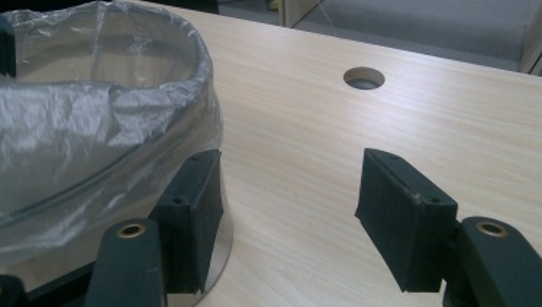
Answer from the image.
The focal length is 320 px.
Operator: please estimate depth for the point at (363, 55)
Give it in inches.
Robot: 16.9 inches
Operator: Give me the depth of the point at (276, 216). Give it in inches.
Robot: 10.6 inches
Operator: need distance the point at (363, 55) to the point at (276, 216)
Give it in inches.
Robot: 10.8 inches
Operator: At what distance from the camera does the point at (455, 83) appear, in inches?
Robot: 14.8 inches
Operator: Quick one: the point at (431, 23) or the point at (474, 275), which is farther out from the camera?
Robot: the point at (431, 23)
